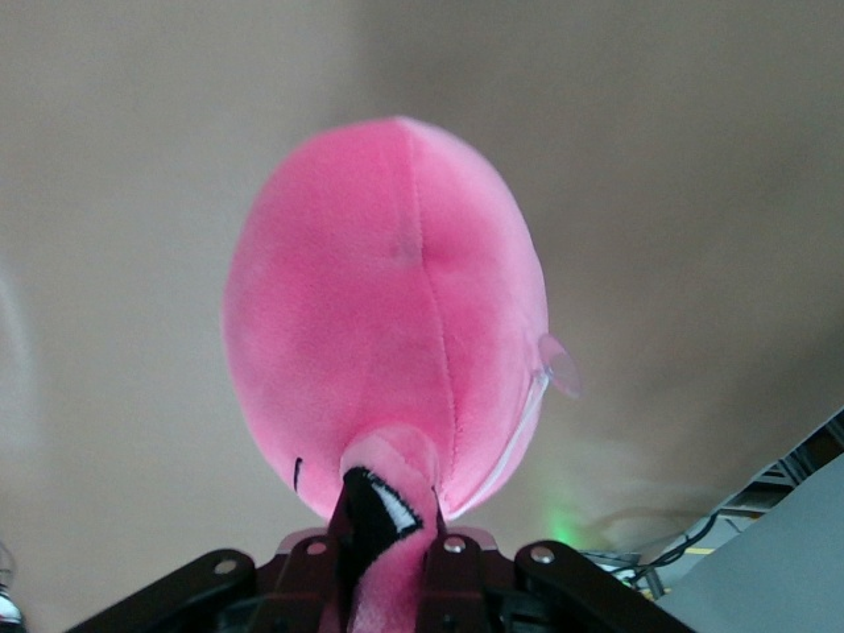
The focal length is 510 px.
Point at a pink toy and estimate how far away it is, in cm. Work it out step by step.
Position in the image: (385, 310)
Edges: (320, 135), (454, 517)
Apparent size = sqrt((454 - 320)^2 + (517 - 135)^2) = 405 px
Physical size ≈ 12.3 cm
Distance = focal length * physical size / apparent size = 510 * 12.3 / 405 = 15.5 cm
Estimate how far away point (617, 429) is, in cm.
73.4
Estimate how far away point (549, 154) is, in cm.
45.6
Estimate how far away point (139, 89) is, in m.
0.391
